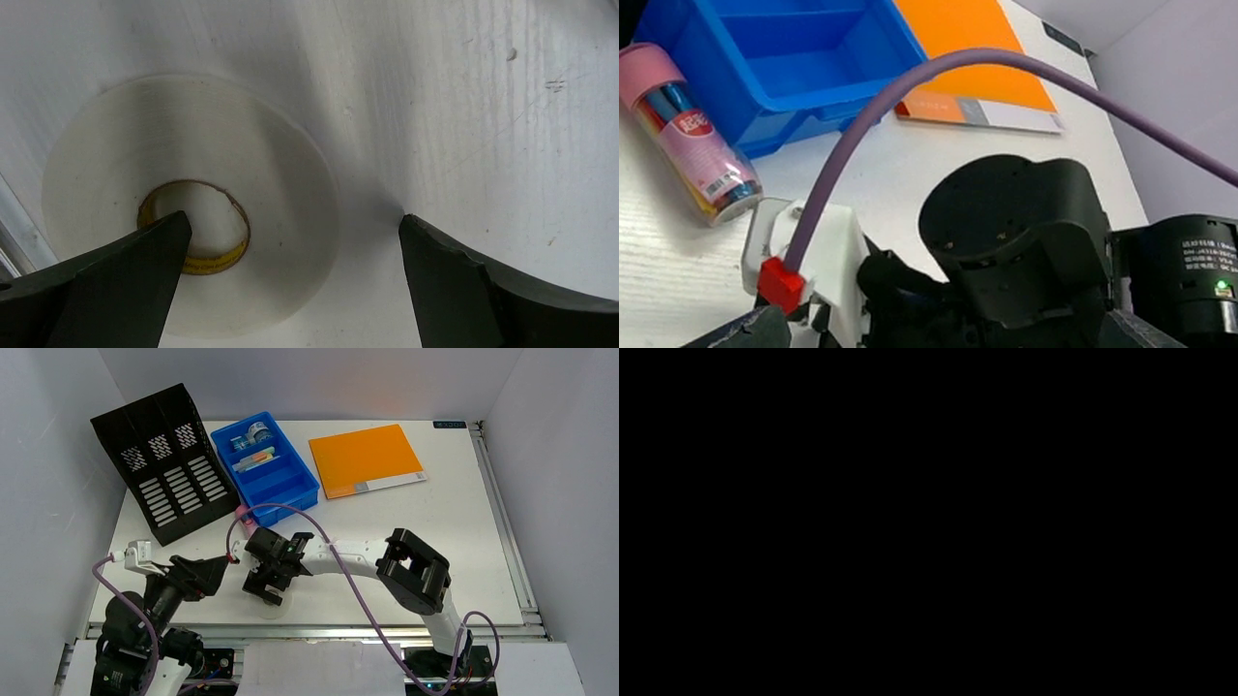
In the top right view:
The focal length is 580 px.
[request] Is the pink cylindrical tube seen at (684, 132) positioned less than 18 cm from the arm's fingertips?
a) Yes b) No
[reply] b) No
